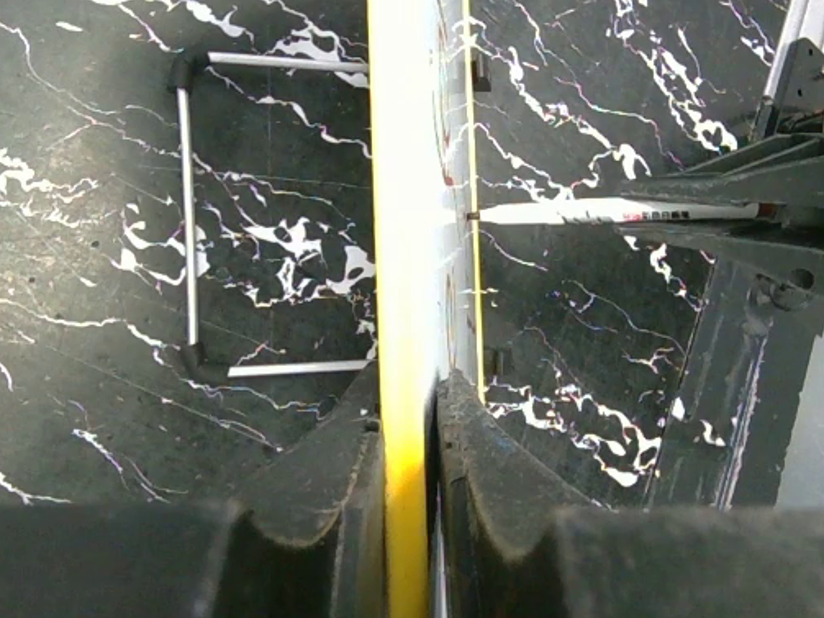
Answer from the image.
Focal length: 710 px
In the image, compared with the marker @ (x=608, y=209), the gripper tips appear lower.
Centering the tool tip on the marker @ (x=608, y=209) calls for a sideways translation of 3.1 in right.
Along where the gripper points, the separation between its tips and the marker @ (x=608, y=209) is 5.3 in.
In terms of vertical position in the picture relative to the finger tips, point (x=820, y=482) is further down.
